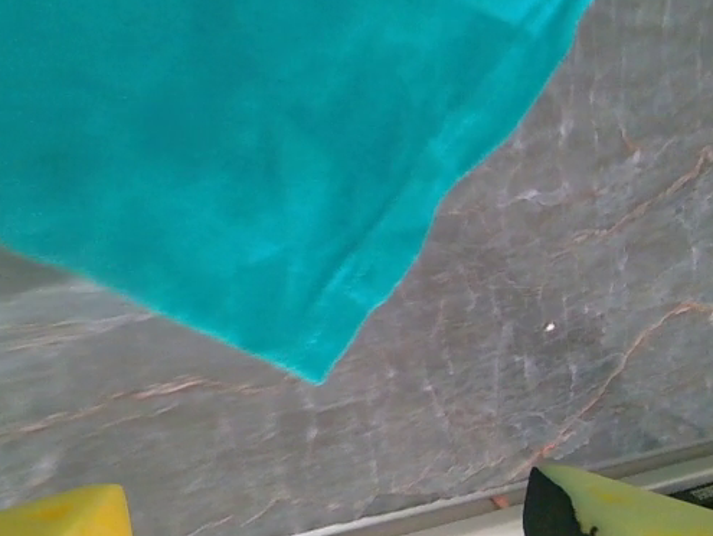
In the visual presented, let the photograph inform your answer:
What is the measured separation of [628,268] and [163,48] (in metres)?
0.179

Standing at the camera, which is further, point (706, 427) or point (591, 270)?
point (706, 427)

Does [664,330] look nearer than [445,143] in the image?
No

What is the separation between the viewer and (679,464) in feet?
0.991

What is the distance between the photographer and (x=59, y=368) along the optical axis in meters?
0.133

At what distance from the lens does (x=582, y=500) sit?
0.079m

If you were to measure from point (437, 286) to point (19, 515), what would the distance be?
0.129m

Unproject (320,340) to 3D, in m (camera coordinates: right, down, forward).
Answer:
(-0.010, 0.021, 0.161)

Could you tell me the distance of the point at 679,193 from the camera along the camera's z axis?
0.211 metres

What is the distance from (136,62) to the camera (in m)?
0.112

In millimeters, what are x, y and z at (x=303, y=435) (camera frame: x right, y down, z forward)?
(-17, 53, 178)

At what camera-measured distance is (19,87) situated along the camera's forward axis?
0.340ft

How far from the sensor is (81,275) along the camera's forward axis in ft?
0.417

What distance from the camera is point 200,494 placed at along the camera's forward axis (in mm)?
169

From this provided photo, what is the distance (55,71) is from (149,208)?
3.3 cm

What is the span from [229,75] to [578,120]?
0.109 meters

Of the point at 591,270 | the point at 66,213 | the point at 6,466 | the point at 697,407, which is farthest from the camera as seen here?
the point at 697,407

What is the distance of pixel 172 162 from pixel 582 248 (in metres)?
0.142

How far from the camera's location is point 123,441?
150 millimetres

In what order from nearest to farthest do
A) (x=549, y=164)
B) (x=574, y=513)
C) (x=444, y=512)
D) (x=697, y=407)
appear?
(x=574, y=513), (x=549, y=164), (x=444, y=512), (x=697, y=407)

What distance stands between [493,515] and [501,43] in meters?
0.192

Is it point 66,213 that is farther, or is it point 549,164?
point 549,164

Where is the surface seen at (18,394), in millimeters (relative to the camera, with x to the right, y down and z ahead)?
(-83, 31, 131)
